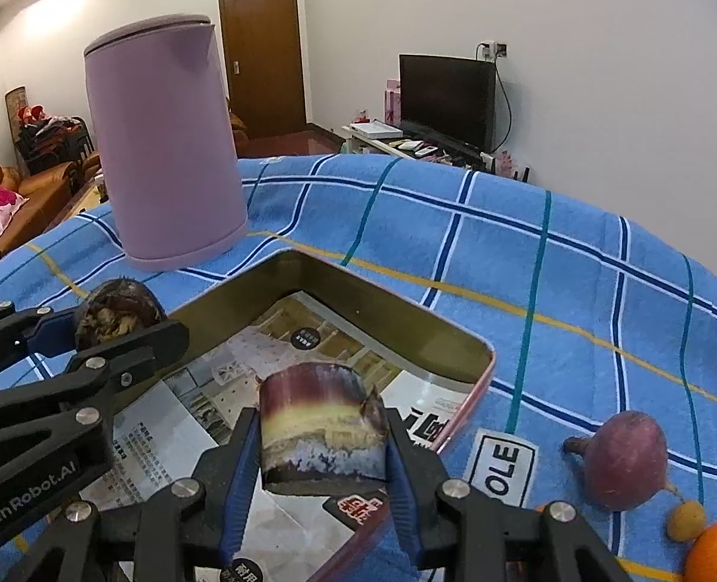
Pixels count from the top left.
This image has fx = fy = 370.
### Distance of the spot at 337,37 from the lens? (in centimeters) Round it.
Measured from the camera, the spot at 337,37 is 283 centimeters away.

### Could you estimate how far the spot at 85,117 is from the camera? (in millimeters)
In this image, the depth of the spot at 85,117 is roughly 2841 millimeters.

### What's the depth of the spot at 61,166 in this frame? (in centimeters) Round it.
The spot at 61,166 is at a depth of 242 centimeters.

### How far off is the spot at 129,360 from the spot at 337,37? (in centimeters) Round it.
The spot at 129,360 lies at a distance from the spot at 337,37 of about 363 centimeters.

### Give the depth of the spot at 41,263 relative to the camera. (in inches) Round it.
The depth of the spot at 41,263 is 11 inches.

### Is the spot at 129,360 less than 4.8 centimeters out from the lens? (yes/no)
no

